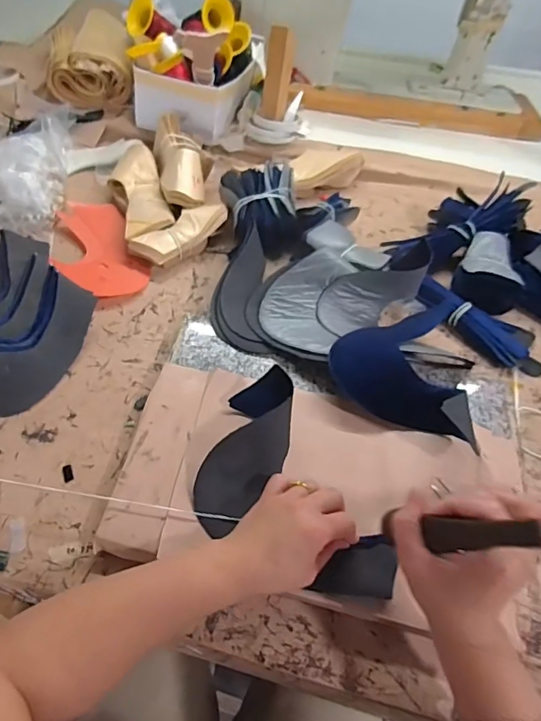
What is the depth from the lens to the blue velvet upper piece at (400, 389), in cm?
53.7
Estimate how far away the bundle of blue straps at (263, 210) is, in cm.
70.6
